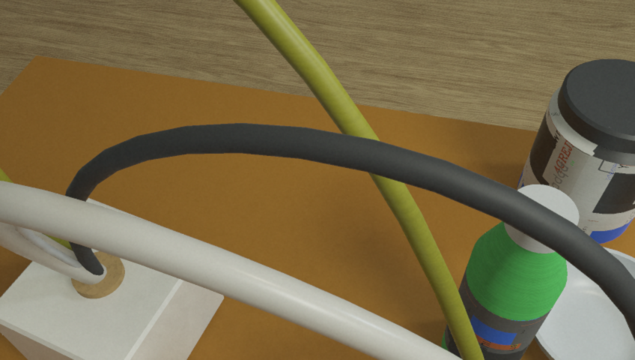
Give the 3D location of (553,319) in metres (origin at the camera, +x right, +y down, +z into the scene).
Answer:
(0.159, 0.094, 0.384)

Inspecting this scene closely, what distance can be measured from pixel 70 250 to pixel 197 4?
1.564 meters

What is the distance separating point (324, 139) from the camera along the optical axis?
5.86 inches

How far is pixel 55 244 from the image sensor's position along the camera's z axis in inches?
11.41

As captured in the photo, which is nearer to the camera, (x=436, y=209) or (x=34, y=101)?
(x=436, y=209)

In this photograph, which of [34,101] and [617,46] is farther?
[617,46]

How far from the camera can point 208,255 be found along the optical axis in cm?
17.7

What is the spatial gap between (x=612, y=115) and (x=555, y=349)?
0.153 m

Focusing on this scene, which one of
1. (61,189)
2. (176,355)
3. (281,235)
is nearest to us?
(176,355)

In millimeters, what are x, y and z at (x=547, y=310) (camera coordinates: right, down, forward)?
(118, 67, 291)

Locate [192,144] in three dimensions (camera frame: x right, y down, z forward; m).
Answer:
(-0.036, -0.010, 0.166)

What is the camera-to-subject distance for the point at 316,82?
174mm

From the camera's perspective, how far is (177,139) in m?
0.169

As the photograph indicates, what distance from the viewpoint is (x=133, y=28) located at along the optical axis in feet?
5.474

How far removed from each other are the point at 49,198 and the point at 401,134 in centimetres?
36.4

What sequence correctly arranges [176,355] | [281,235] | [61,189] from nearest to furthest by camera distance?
[176,355] → [281,235] → [61,189]

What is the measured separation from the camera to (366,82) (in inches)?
58.71

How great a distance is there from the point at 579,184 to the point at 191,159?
0.305m

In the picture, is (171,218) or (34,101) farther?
(34,101)

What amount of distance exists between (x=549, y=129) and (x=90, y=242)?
312 mm

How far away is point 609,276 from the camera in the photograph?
0.487 feet

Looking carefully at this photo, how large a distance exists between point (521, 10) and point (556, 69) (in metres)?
0.277

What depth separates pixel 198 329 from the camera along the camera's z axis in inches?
14.83
